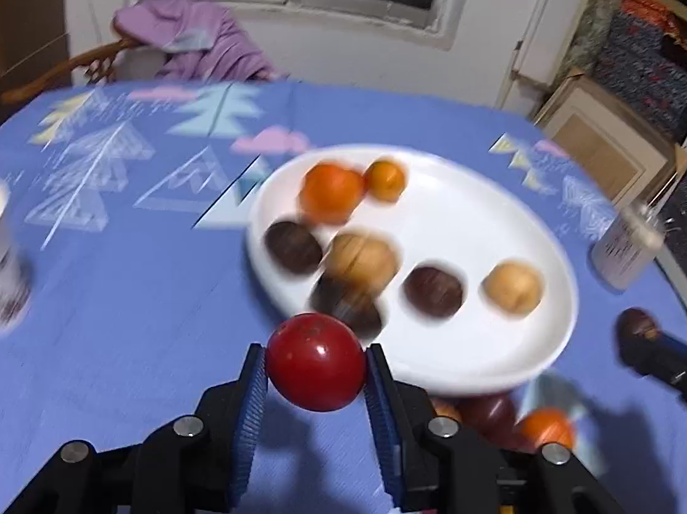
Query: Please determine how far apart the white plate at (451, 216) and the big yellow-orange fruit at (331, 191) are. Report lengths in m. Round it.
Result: 0.13
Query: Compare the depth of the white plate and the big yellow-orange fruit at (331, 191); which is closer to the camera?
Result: big yellow-orange fruit
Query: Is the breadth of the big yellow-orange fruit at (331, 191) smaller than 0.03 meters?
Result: No
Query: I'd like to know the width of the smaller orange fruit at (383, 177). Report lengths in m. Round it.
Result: 0.04
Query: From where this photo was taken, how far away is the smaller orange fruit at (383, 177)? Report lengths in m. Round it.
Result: 0.32
